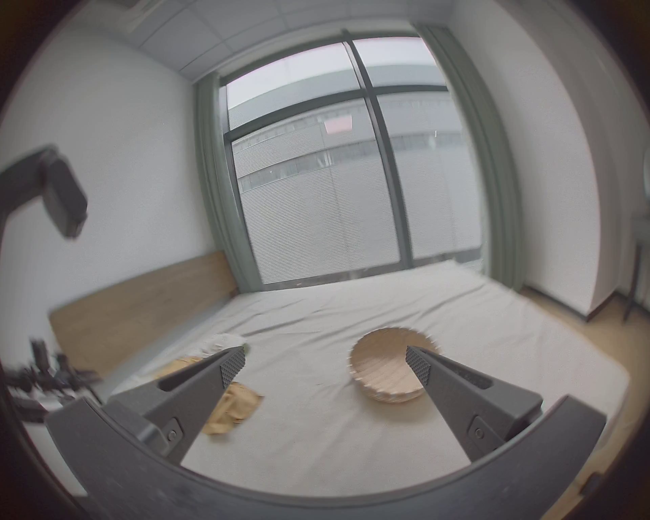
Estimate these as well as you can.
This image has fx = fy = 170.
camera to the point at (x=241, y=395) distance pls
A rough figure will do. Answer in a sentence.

It's 46 cm away.

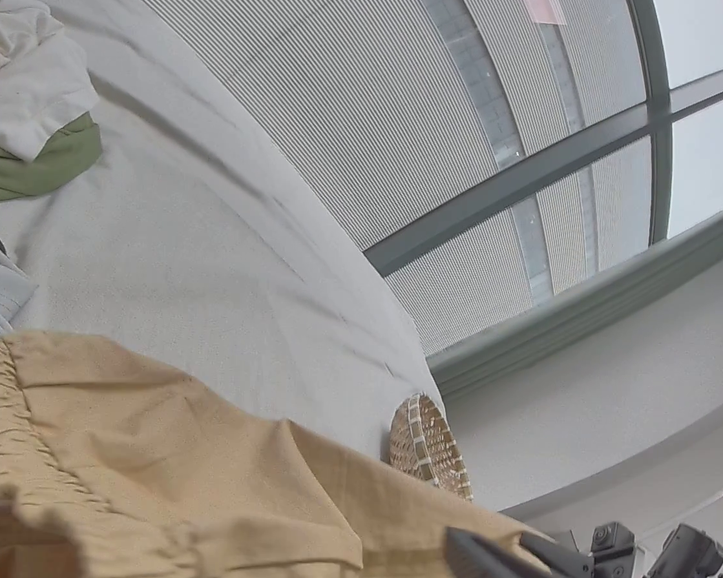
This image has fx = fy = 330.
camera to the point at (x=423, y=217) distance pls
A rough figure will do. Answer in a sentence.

It's 152 cm away.

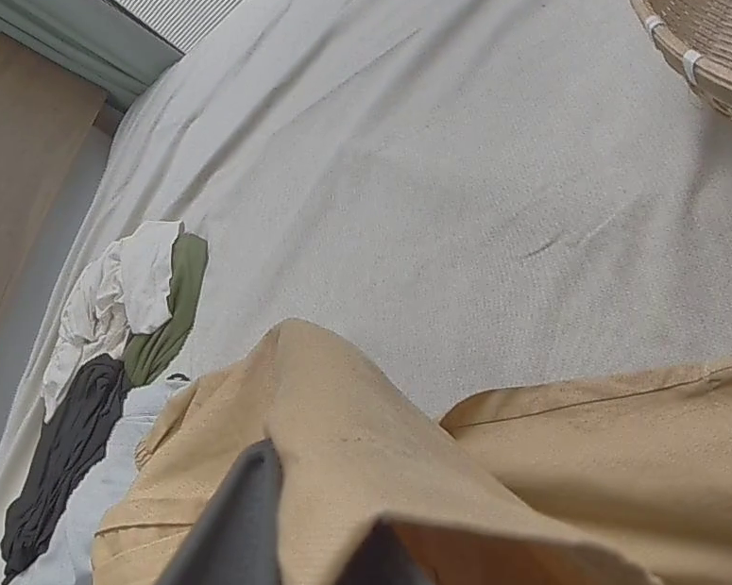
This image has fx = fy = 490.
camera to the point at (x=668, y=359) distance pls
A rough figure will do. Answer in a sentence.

It's 23 cm away.

